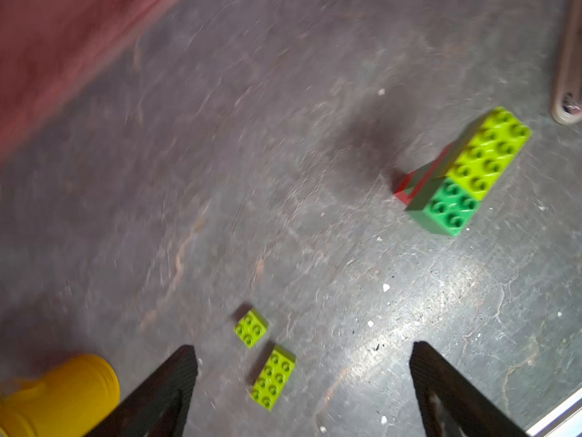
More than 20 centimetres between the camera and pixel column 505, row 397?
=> Yep
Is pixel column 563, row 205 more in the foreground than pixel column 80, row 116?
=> Yep
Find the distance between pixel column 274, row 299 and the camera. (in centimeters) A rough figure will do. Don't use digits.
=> Thirty-three centimetres
